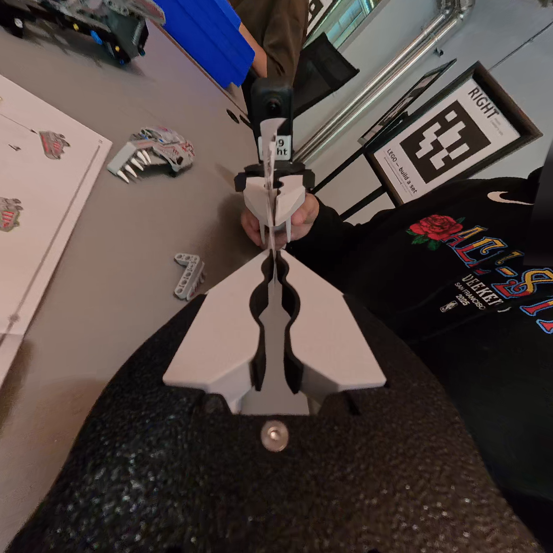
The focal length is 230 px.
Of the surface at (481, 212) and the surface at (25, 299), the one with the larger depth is the surface at (481, 212).
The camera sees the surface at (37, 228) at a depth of 14 cm.
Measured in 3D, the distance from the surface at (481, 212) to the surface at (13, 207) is 45 cm.
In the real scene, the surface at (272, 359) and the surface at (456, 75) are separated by 384 cm, point to point.
